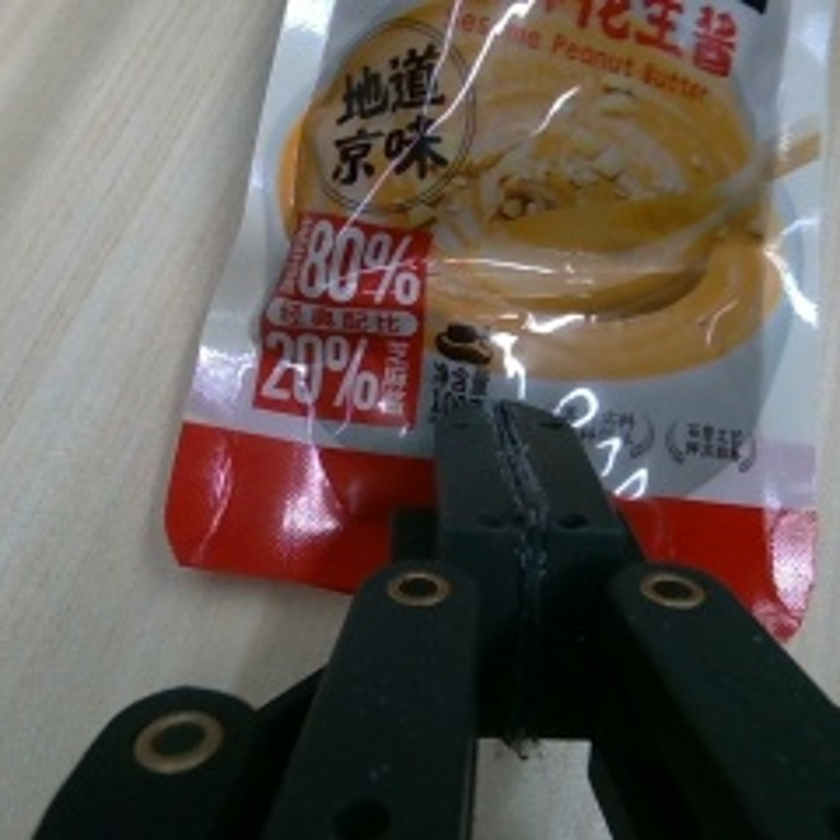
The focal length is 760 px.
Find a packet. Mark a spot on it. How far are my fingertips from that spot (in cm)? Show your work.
Where the fingertips would meet: at (495, 470), depth: about 11.4 cm
Packet: at (537, 197), depth: about 11.3 cm
Ahead = object depth - fingertip depth = 11.3 - 11.4 = -0.1 cm
Right of the fingertips: about 0.6 cm
Down from the fingertips: about -4.1 cm
Total distance = sqrt(ahead^2 + right^2 + down^2) = sqrt((-0.1)^2 + 0.6^2 + (-4.1)^2) = 4.1 cm
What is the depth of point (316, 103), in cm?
11.5
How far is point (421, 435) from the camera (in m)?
0.094
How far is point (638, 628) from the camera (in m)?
0.063
